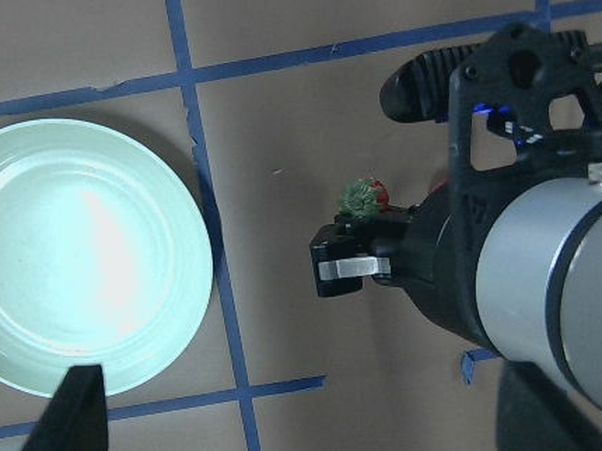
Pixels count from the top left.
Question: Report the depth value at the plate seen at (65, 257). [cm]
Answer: 44.9 cm.

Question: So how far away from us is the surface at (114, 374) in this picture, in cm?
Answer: 46.2 cm.

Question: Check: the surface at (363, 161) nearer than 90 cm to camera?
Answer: Yep.

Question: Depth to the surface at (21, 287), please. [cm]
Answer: 45.1 cm.

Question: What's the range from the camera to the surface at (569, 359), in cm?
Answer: 19.7 cm.

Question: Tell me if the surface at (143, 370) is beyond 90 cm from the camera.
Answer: Nope.

